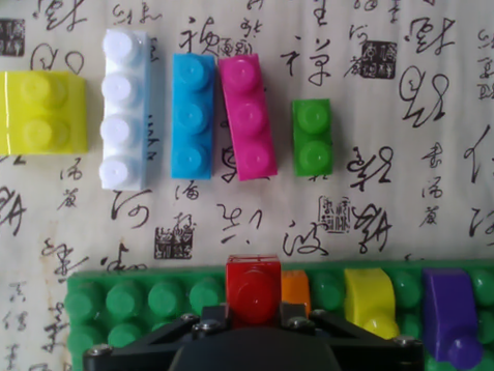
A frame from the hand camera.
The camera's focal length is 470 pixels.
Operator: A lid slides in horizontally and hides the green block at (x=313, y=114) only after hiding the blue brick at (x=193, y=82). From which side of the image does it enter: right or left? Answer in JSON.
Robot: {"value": "left"}
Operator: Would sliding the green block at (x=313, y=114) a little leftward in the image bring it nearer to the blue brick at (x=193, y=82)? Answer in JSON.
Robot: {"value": "yes"}
